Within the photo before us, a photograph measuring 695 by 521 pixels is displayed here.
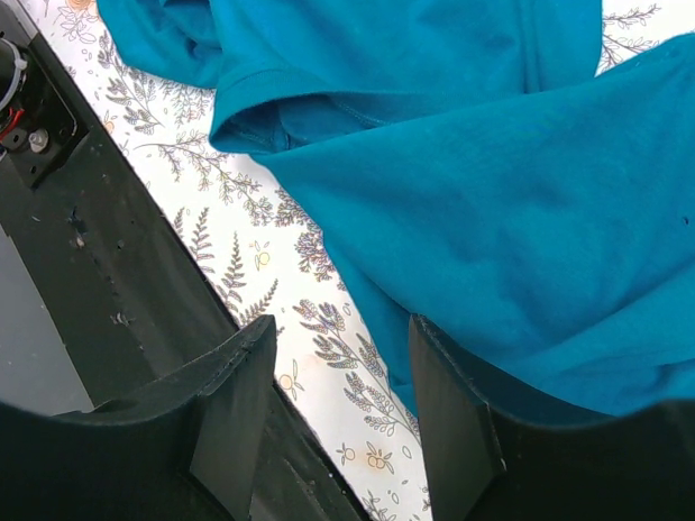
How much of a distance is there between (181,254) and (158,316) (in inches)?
1.69

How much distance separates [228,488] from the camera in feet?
0.294

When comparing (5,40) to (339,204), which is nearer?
(339,204)

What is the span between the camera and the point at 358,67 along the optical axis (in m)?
0.215

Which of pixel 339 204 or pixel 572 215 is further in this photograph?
pixel 339 204

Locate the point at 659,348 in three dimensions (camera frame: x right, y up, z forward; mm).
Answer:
(111, -31, 155)

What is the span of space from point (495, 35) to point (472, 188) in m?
0.079

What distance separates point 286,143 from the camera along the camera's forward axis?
236 millimetres

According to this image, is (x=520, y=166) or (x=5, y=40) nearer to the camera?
(x=520, y=166)

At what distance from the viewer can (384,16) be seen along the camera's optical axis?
0.215m

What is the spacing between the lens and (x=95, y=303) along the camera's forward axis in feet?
1.013

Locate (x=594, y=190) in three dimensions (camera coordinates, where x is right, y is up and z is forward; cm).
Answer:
(9.6, 2.7, 17.0)

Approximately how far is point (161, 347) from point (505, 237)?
0.222 meters

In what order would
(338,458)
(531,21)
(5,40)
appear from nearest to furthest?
(531,21) < (338,458) < (5,40)

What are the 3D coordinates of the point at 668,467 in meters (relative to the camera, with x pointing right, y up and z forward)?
(0.025, -0.016, 0.034)

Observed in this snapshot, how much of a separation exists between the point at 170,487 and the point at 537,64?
21.6 cm

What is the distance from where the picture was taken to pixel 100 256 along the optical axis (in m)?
0.314

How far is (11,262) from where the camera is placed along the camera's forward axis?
349mm

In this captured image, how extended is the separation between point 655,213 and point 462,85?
9.8 centimetres

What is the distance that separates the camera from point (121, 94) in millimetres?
329

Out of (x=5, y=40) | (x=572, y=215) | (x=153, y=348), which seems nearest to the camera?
(x=572, y=215)

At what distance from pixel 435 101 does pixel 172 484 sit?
0.613 ft

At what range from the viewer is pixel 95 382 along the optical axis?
298mm
